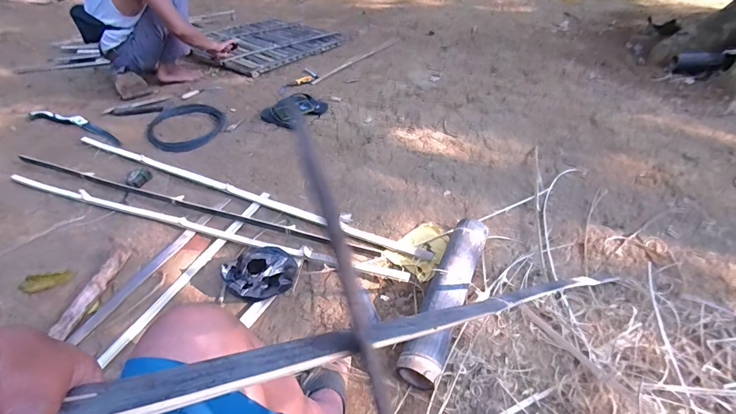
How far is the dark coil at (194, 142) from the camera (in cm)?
163.5
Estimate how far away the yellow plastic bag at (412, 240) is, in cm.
108.2
